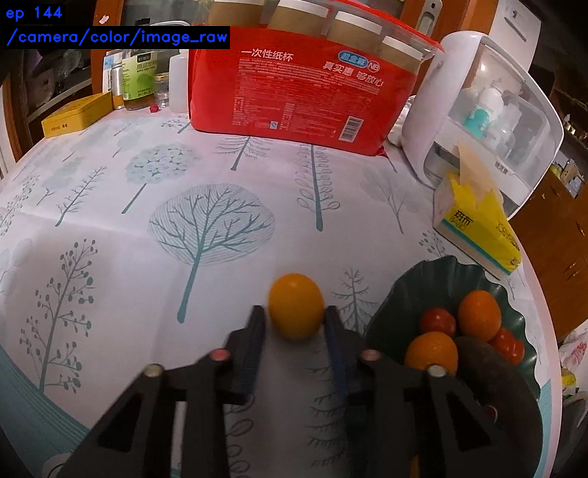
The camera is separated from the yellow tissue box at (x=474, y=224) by 19.4 centimeters.
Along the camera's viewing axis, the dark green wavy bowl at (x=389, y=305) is 11.8 centimeters out.
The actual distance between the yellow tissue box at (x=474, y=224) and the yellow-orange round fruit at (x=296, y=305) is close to 22.5 centimeters.
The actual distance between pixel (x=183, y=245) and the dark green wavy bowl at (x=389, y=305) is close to 14.0 centimeters.
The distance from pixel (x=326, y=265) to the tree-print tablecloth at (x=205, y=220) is 9.8 centimeters.
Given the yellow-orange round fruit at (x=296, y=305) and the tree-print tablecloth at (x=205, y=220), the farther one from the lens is the tree-print tablecloth.
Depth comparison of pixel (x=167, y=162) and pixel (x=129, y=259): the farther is pixel (x=167, y=162).
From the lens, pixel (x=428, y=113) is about 24.8 centimeters away.
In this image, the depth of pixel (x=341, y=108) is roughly 24.3 centimeters.
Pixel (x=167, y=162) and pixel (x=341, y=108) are 21.2 centimeters apart.
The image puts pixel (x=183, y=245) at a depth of 14.6 centimeters.
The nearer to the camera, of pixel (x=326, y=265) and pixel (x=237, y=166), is pixel (x=326, y=265).
